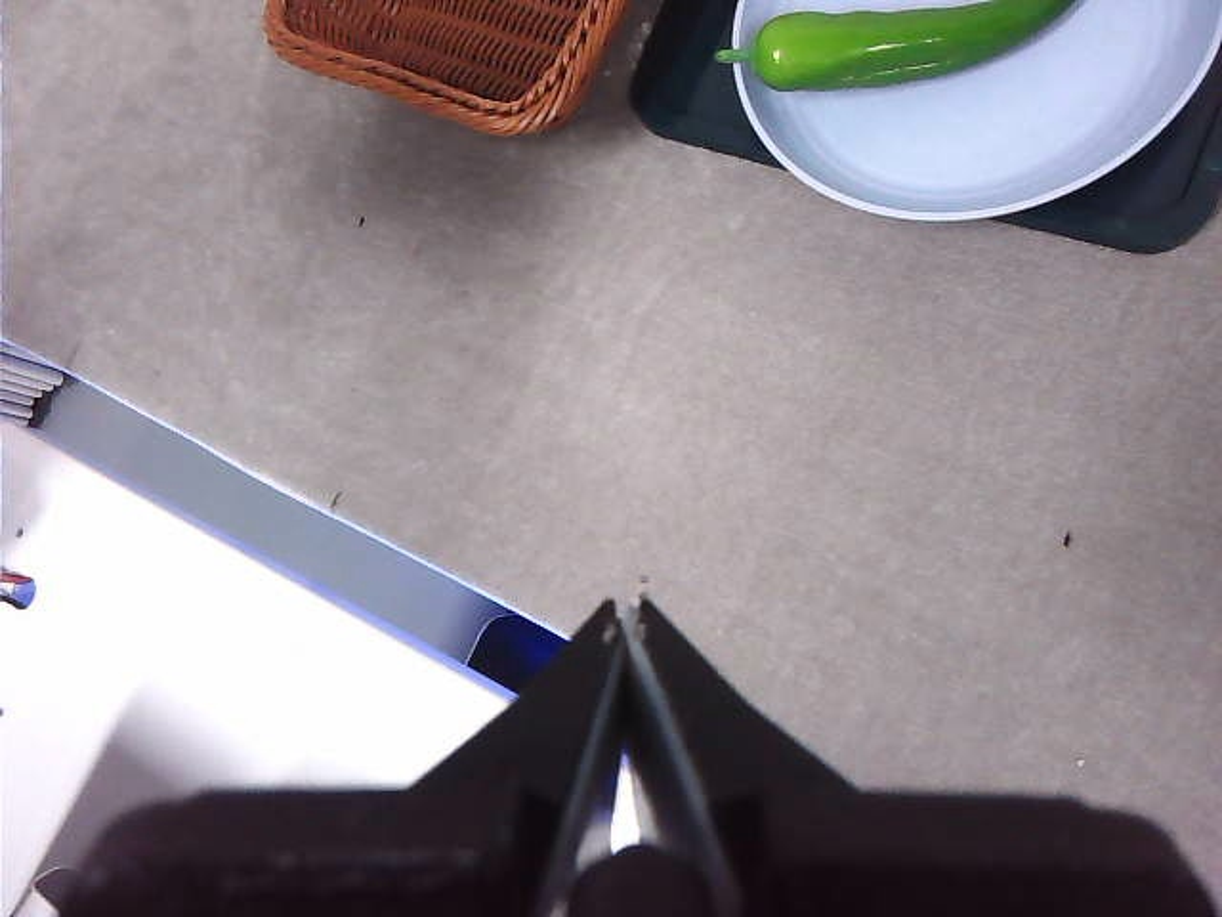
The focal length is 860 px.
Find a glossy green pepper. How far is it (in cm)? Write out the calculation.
Position in the image: (894, 42)
Edges: (716, 55), (1029, 39)
Size in the image = √((1029 - 716)² + (55 - 39)²) = 313 px
Actual size ≈ 13.5 cm
Distance = focal length · actual size / size in the image = 860 · 13.5 / 313 = 37.1 cm
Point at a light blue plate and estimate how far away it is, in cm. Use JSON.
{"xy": [995, 142], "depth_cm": 37.7}
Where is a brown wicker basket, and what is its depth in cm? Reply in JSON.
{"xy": [447, 58], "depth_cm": 47.8}
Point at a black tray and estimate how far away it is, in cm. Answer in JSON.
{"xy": [1127, 203], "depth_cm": 35.8}
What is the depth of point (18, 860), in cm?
47.1
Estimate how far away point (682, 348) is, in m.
0.411
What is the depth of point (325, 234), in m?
0.492
